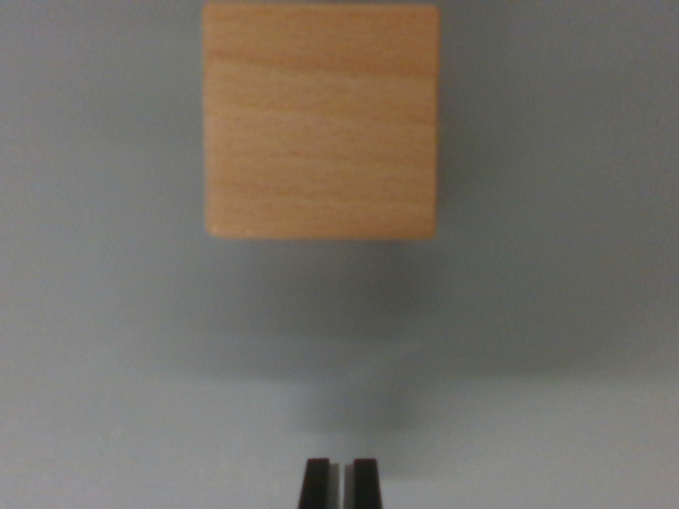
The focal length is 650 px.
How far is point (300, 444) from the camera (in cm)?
16.6
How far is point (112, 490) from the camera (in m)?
0.166
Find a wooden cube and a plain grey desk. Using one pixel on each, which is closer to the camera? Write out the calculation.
Wooden cube: pixel (321, 119), depth ≈ 12.2 cm
Plain grey desk: pixel (552, 349), depth ≈ 16.6 cm
Depths: 12.2 < 16.6
Closer to the camera: wooden cube
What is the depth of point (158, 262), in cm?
16.2
